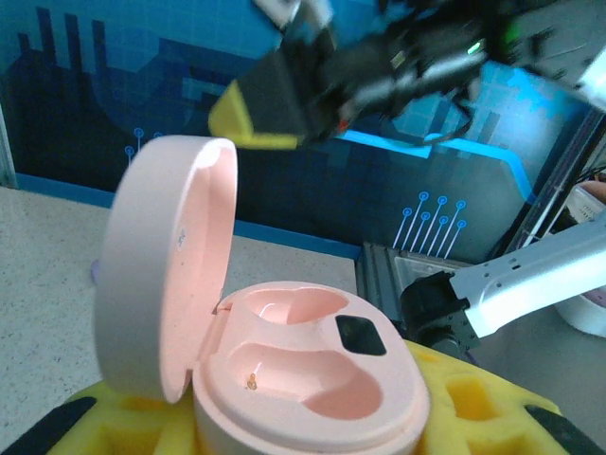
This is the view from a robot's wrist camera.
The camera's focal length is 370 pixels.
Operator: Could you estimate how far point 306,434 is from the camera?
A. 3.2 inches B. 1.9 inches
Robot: B
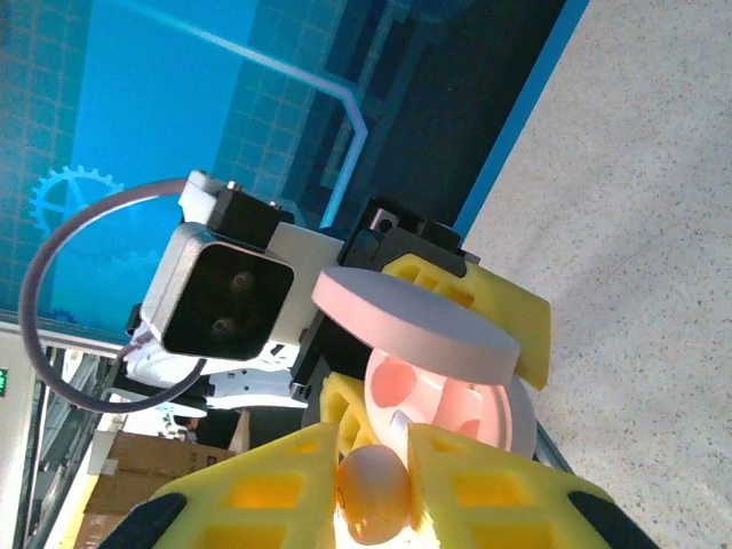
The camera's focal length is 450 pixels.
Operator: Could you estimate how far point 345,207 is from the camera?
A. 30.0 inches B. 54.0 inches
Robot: A
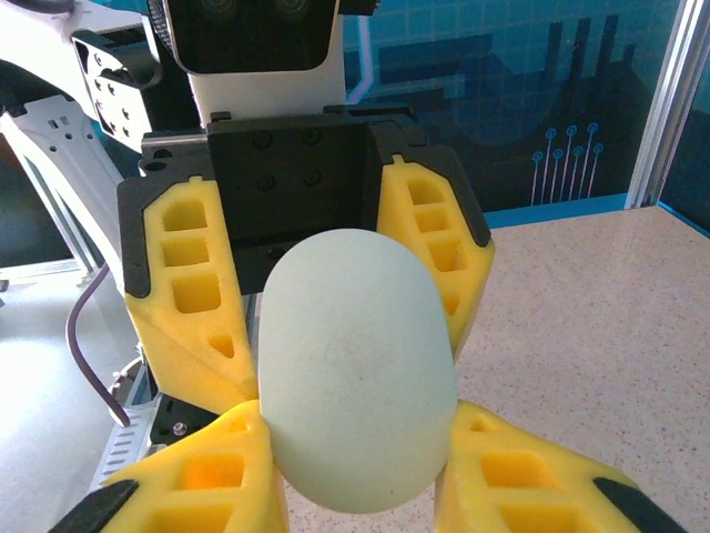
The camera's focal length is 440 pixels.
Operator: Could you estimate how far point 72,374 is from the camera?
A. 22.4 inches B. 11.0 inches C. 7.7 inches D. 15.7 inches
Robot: A
